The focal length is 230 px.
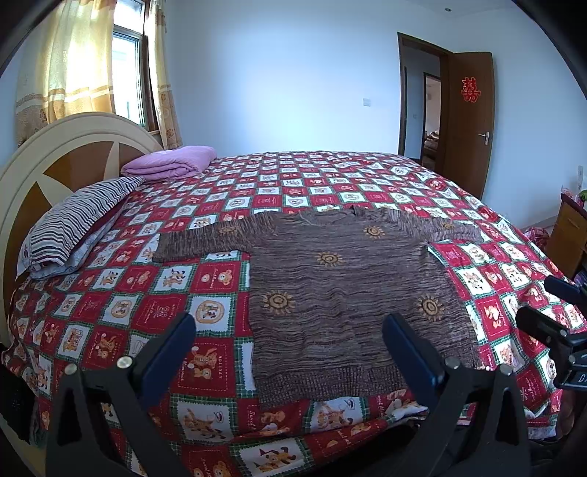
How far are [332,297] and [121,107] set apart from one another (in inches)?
74.36

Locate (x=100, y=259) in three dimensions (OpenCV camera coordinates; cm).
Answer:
(-53.3, 2.7, 47.8)

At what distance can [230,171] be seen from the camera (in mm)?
1118

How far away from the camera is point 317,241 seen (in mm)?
516

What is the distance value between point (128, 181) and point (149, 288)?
62.4 centimetres

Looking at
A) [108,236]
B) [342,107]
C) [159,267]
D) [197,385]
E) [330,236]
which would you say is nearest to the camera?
[197,385]

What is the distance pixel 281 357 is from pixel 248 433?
120 millimetres

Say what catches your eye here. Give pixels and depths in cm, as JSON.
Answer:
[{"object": "brown sweater", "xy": [341, 278], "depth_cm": 40.8}, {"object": "bed", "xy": [206, 278], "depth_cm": 42.3}]

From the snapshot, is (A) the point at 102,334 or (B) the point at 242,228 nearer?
(A) the point at 102,334

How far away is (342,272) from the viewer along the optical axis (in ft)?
1.390

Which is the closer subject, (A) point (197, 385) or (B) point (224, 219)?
(A) point (197, 385)

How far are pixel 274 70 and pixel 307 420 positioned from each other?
2500mm

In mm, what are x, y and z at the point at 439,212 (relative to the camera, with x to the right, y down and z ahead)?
(529, -128, 638)

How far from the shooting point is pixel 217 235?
558 millimetres

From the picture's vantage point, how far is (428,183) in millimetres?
878

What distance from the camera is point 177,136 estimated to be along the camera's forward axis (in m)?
1.616

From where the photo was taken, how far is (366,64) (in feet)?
5.557

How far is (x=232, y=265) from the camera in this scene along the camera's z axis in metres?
0.458
